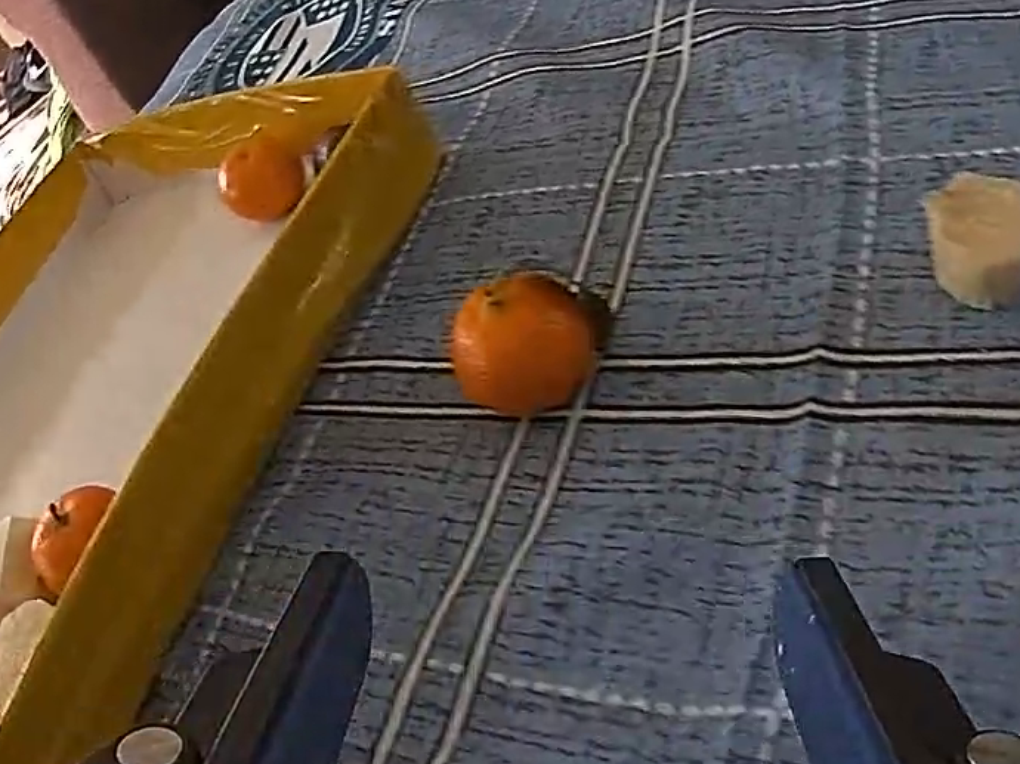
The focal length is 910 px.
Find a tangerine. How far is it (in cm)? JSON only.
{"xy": [524, 342], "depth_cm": 22.2}
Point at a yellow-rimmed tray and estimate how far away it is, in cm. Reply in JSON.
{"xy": [302, 294], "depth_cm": 27.2}
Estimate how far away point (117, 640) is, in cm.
21.1
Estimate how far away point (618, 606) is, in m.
0.192
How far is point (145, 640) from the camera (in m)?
0.218
